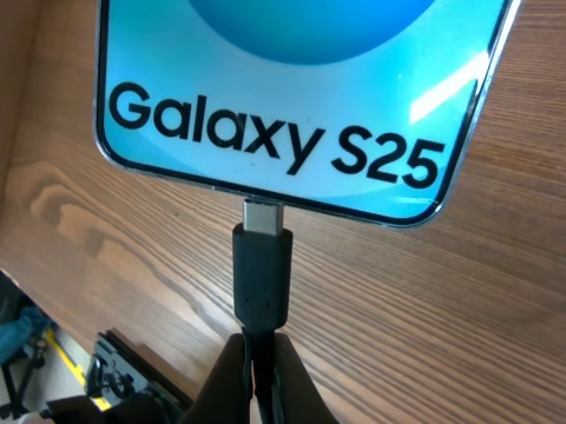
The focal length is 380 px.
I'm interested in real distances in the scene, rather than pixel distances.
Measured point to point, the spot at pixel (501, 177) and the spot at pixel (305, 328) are 0.217 m apart.
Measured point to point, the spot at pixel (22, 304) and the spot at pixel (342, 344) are 2.348 m apart.
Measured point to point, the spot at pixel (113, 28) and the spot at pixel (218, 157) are 0.031 m apart.
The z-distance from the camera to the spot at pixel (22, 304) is 2.084 m.
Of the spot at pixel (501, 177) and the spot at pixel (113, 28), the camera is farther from the spot at pixel (501, 177).
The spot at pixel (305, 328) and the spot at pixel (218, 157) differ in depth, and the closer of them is the spot at pixel (218, 157).
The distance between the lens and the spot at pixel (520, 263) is 0.294 m.
